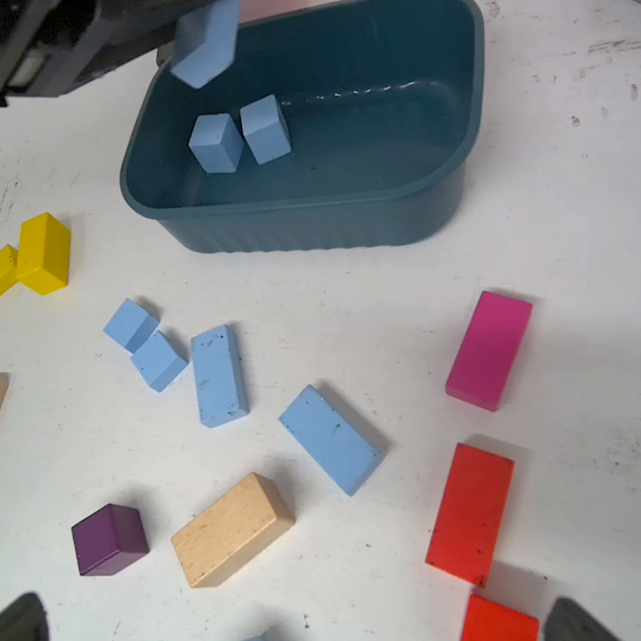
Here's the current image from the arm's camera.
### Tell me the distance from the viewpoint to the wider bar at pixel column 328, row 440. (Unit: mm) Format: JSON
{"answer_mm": 275}

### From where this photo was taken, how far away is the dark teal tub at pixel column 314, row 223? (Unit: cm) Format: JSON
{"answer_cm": 30.1}

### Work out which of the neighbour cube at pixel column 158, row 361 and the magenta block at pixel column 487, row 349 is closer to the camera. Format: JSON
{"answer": "magenta block"}

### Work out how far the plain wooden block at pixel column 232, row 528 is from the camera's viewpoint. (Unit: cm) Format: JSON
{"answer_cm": 25.7}

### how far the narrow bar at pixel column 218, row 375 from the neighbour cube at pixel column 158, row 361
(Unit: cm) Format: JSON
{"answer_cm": 5.1}

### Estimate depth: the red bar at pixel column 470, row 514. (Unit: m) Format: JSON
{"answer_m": 0.238}

